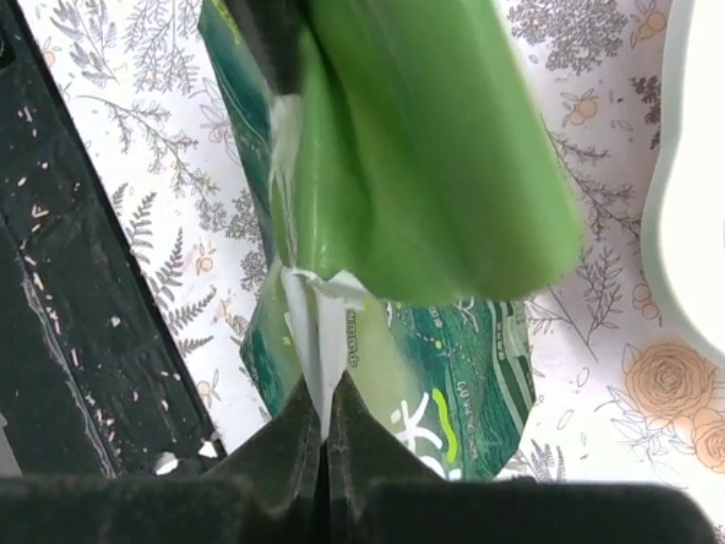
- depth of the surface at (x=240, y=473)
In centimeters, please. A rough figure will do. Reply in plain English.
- Relative to the camera, the surface at (x=240, y=473) sits at a depth of 8 cm.
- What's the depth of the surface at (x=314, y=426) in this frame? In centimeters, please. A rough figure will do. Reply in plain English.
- The surface at (x=314, y=426) is at a depth of 10 cm.
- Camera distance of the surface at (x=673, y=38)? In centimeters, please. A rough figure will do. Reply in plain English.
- The surface at (x=673, y=38) lies at roughly 22 cm from the camera.
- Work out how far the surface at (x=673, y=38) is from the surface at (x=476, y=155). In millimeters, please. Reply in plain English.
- The straight-line distance between the surface at (x=673, y=38) and the surface at (x=476, y=155) is 196 mm.
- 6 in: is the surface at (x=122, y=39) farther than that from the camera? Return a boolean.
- true
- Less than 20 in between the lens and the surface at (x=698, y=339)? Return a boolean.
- true
